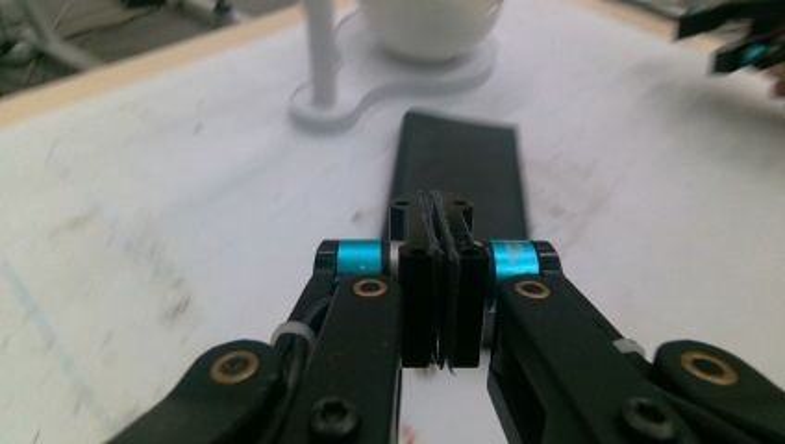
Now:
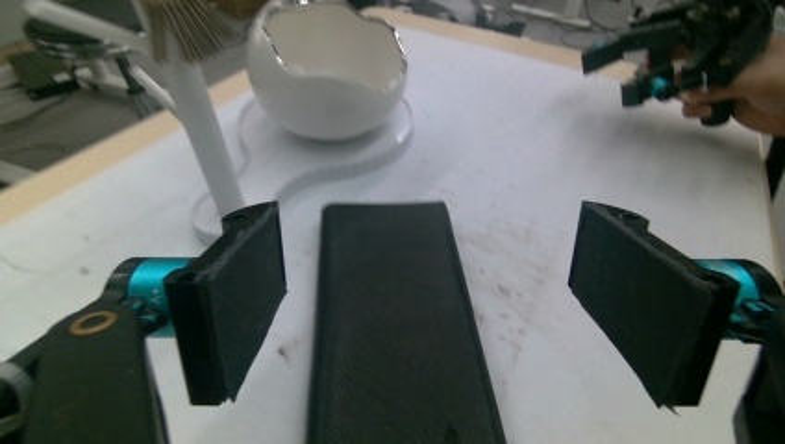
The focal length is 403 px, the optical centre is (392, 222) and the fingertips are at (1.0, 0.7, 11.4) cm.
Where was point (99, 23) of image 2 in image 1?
out of view
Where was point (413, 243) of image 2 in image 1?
[483, 155]
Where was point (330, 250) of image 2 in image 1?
[408, 147]
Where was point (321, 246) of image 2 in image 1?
[400, 143]
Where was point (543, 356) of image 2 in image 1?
[584, 265]
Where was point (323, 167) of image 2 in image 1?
[408, 81]
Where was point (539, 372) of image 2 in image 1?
[579, 276]
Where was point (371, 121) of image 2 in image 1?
[460, 46]
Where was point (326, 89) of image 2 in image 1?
[429, 5]
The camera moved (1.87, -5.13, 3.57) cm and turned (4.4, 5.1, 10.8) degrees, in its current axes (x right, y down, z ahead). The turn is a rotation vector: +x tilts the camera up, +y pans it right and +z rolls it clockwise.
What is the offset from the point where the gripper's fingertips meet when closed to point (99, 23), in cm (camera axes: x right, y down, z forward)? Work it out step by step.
Match in image 1: out of view, so can't triangulate
Estimated depth ≈ 17.8 cm
Right of the camera ≈ -13.1 cm
Down from the camera ≈ -8.9 cm
From the fingertips = (right, down, depth) - fingertips = (-13.1, -8.9, 17.8) - (1.0, 0.7, 11.4) = (-14.1, -9.6, 6.4) cm
Would closing now pinch that exact spot? no
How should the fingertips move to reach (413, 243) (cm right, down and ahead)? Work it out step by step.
Match in image 1: (483, 155)
Lens distortion: small
With the camera's turn undone = (483, 155) rotated by (-4.4, -5.1, -10.8) degrees = (435, 175)
Shift in y = 175 - 243 = -68 px
Pixels from centre = 175 - 222 = -47 px
Depth = (focal length * move down - pixels from centre * move ahead) / shift = (403 * (-5.13) - (-47) * 3.57) / (-68) = (-2067.39 - (-167.79)) / (-68) = -1899.6 / (-68) = 27.9 cm
Right of the camera = (x - centre x) * depth / focal length = (413 - 392) * 27.9 / 403 = 1.5 cm
Down from the camera = (y - centre y) * depth / focal length = (243 - 222) * 27.9 / 403 = 1.5 cm
From the fingertips = (right, down, depth) - fingertips = (1.5, 1.5, 27.9) - (1.0, 0.7, 11.4) = (0.5, 0.8, 16.5) cm
Would closing now pinch that exact spot? no
